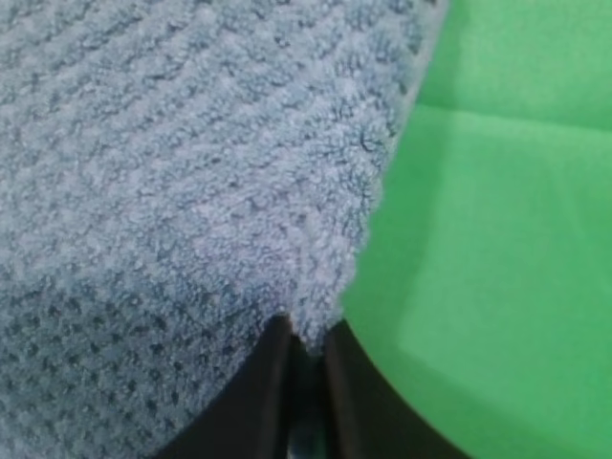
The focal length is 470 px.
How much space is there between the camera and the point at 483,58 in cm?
10.6

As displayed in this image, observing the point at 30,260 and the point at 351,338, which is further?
the point at 30,260

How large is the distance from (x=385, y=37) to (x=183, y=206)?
6.2cm

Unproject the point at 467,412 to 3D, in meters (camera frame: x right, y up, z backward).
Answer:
(0.042, -0.050, -0.123)

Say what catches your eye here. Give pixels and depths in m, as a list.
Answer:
- towel (173, 163): 0.117 m

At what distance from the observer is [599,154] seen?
10.7 cm

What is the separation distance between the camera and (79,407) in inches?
5.24

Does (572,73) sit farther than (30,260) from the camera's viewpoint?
No

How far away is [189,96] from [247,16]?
2.3cm

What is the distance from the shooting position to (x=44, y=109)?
0.391 ft

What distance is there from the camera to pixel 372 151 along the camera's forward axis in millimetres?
108

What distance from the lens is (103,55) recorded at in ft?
0.378

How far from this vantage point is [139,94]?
0.116 metres

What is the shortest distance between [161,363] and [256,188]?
0.179ft

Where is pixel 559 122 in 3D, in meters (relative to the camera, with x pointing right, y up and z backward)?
(0.057, 0.021, -0.107)

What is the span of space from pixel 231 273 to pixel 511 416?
0.080m

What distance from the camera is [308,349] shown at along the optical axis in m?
0.104
